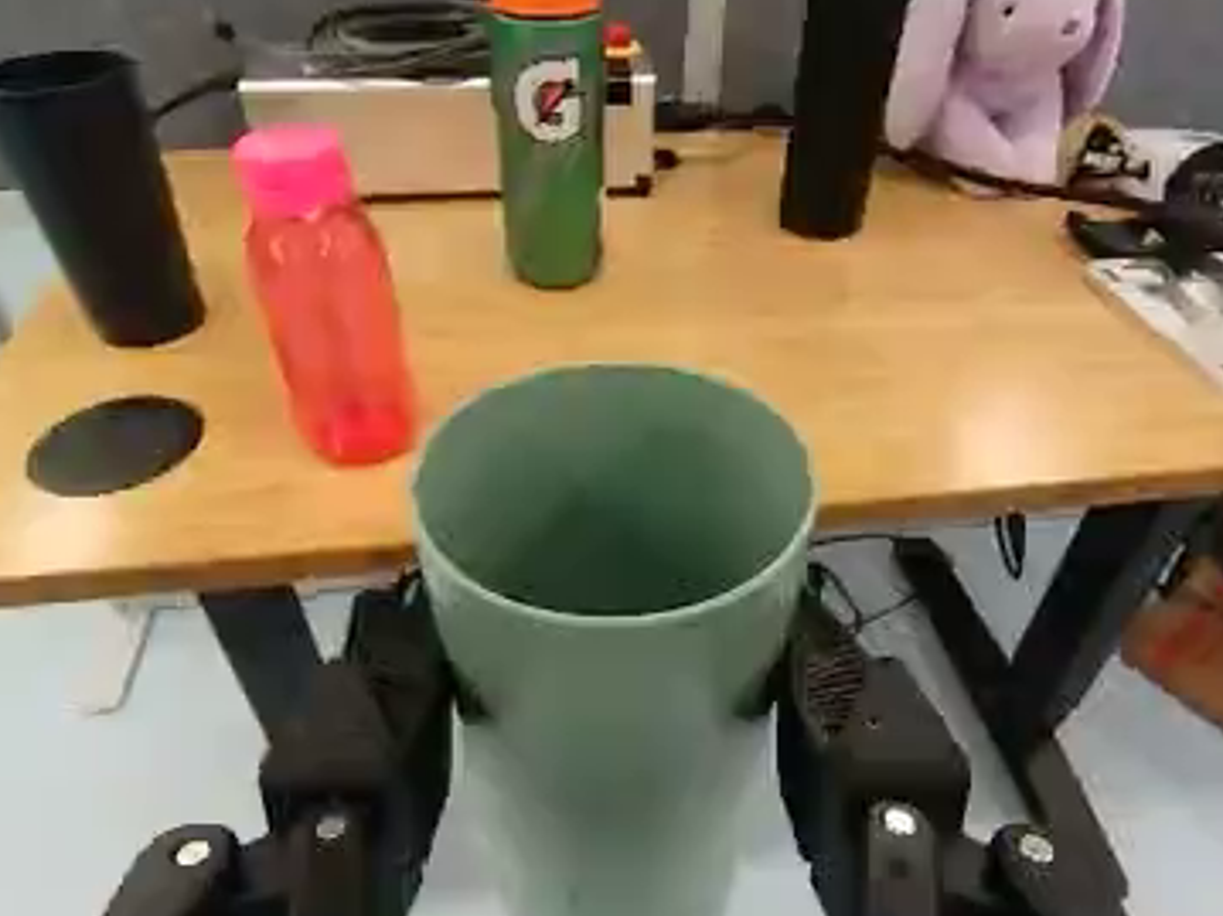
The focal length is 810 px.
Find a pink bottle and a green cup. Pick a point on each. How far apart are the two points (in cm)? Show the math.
Pink bottle: pixel (335, 318), depth ≈ 39.5 cm
Green cup: pixel (608, 801), depth ≈ 15.7 cm
Gap in the image plane ≈ 19.5 cm
Depth gap = 39.5 - 15.7 = 23.8 cm
Total distance = sqrt(gap in the image plane^2 + depth gap^2) = sqrt(19.5^2 + 23.8^2) = 30.8 cm
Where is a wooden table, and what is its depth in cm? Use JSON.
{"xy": [931, 379], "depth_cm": 52.9}
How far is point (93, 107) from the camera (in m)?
0.443
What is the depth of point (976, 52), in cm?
70.3
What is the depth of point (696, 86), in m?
0.903
